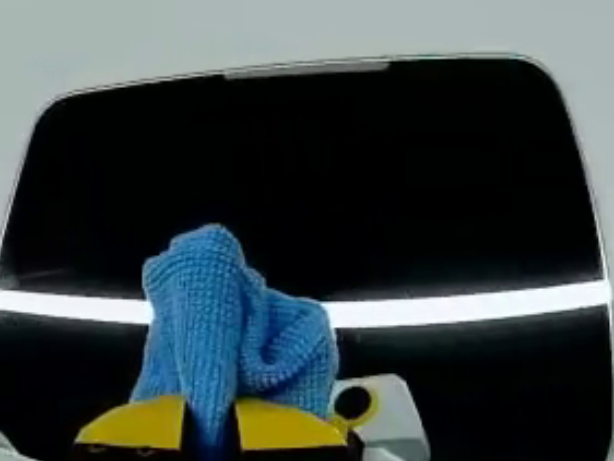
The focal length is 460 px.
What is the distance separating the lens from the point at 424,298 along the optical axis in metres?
0.141

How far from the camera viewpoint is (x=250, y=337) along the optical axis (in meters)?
0.115

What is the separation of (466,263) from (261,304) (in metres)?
0.068

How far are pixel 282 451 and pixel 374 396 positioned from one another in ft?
0.172

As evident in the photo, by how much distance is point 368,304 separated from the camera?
142 millimetres

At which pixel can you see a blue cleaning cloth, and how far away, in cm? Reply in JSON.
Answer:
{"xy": [230, 328], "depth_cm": 11.1}

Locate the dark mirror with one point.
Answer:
(335, 175)

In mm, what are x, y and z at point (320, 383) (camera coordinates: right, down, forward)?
(5, 40, 117)

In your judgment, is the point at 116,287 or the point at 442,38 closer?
the point at 116,287

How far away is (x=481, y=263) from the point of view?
0.143 m

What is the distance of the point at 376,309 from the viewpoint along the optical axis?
14.1 centimetres

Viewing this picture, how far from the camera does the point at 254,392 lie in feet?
0.359

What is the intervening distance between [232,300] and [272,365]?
20 millimetres

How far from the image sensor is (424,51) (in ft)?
0.599

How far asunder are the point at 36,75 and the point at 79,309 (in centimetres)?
14.6

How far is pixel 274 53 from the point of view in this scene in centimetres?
19.1

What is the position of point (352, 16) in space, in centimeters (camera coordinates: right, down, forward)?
(2.5, -9.7, 19.6)

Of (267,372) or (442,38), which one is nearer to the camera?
(267,372)
